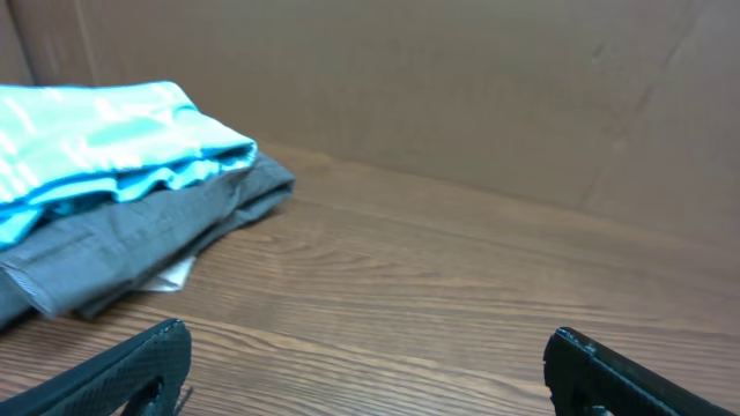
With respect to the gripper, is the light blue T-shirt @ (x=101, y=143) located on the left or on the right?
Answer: left
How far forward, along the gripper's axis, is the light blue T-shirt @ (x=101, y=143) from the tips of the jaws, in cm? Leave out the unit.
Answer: 21.3
